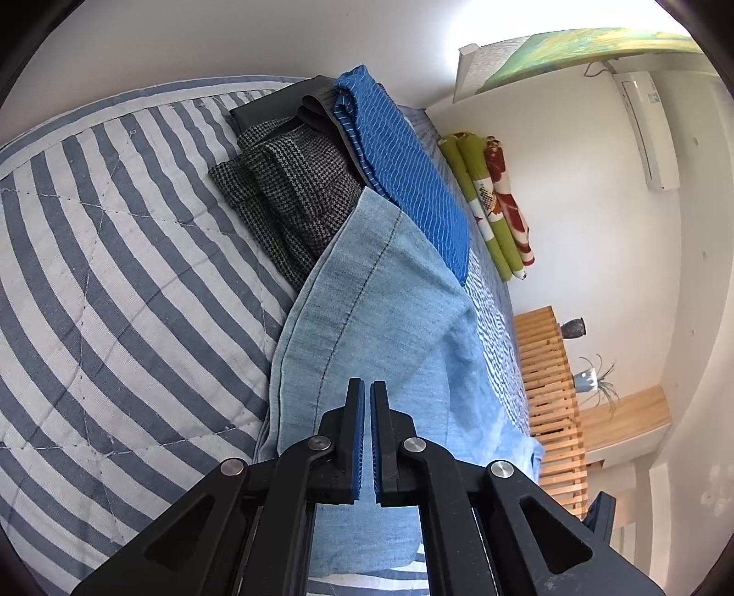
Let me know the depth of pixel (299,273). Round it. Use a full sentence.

The range from the camera to pixel (299,273) is 19 centimetres.

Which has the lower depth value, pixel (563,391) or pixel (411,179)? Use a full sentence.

Of pixel (563,391) and pixel (411,179), nearest the camera position is pixel (411,179).

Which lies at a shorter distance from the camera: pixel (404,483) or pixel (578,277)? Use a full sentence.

Between pixel (578,277) and pixel (404,483), the nearer to the camera turns out to be pixel (404,483).

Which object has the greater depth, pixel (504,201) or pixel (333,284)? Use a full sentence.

In terms of distance to the camera, between pixel (504,201) and pixel (333,284) the larger belongs to pixel (504,201).

